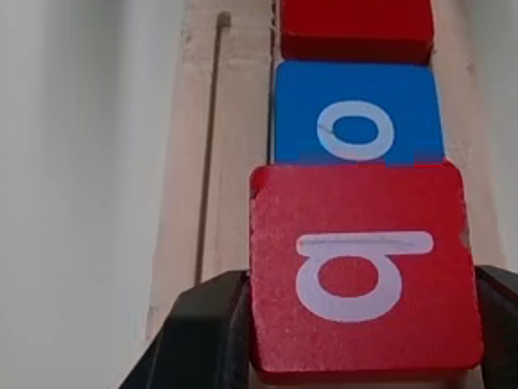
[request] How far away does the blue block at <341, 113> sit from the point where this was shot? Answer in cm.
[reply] 11.7 centimeters
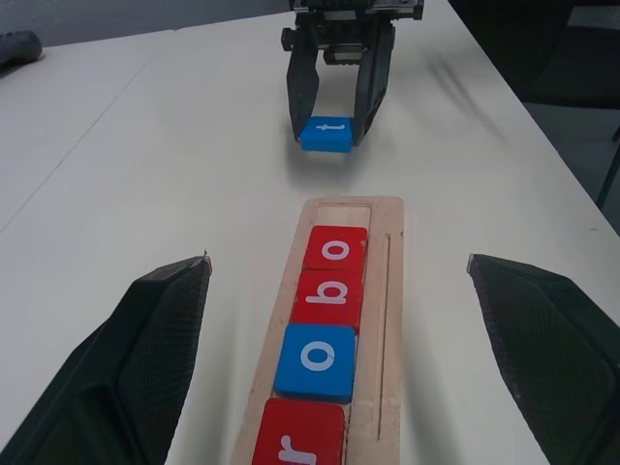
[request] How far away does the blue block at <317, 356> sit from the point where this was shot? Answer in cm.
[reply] 12.7 centimeters
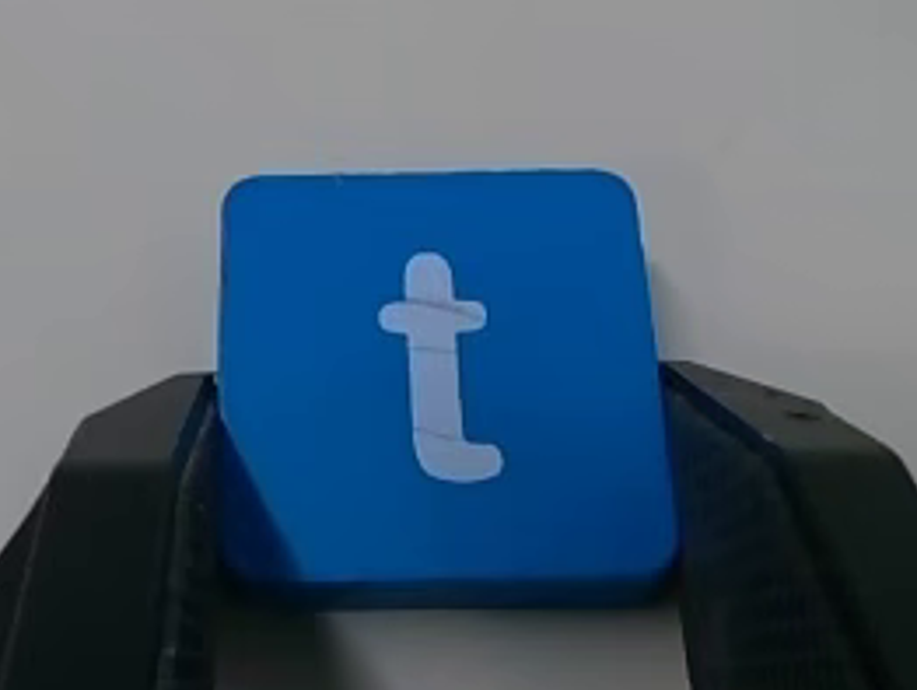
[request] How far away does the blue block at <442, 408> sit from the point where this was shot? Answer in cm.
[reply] 9.6 centimeters
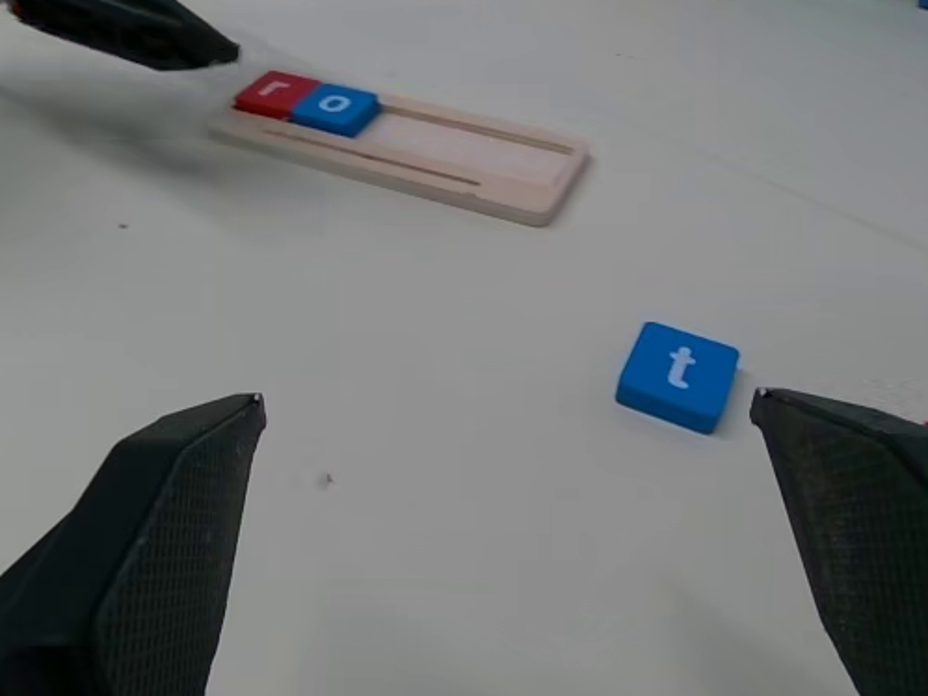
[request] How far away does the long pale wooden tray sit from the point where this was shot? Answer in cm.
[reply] 31.3 centimeters
